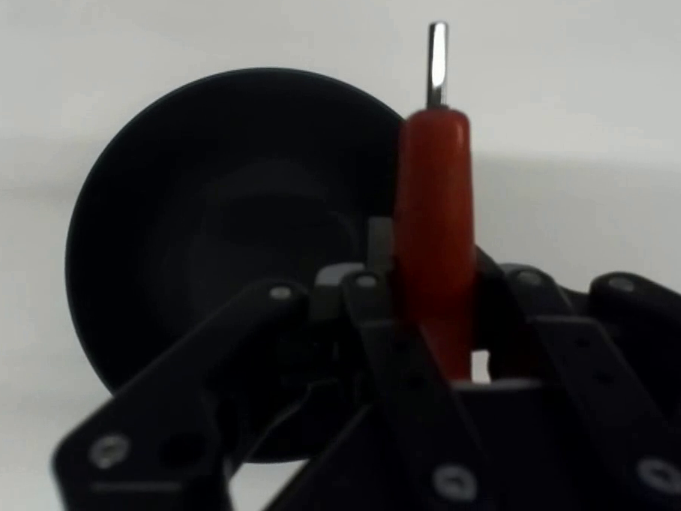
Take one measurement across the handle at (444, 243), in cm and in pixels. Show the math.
Actual size ≈ 2.0 cm
Edges: (393, 246), (474, 242)
Size in the image = √((474 − 393)² + (246 − 242)²) = 81 px
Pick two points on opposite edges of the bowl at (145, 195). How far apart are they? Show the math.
Actual size ≈ 18.5 cm
Edges: (66, 281), (392, 111)
Size in the image = √((392 − 66)² + (281 − 111)²) = 368 px
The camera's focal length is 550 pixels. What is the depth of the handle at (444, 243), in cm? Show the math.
Depth = focal length × actual size / size in the image = 550 × 2.0 / 81 = 13.6 cm
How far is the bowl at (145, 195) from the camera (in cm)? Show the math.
Depth = focal length × actual size / size in the image = 550 × 18.5 / 368 = 27.6 cm
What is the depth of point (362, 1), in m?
0.382
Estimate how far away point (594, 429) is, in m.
0.073
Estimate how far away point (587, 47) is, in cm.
37.6
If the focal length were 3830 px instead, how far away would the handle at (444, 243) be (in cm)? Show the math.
Depth = focal length × actual size / size in the image = 3830 × 2.0 / 81 = 94.6 cm
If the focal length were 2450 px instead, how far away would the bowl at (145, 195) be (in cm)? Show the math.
Depth = focal length × actual size / size in the image = 2450 × 18.5 / 368 = 123.2 cm
